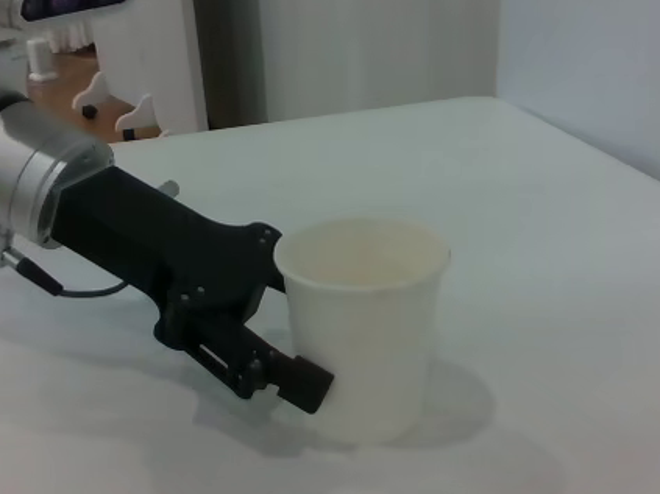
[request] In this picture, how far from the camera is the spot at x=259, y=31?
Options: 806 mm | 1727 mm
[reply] 1727 mm
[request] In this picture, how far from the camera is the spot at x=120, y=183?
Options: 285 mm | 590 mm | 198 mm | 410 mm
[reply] 410 mm
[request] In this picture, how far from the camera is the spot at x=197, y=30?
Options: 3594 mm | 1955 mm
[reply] 1955 mm
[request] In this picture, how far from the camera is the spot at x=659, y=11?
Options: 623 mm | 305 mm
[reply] 623 mm
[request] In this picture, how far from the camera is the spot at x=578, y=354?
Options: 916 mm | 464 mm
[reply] 464 mm
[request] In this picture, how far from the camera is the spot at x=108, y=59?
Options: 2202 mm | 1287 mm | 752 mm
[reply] 2202 mm
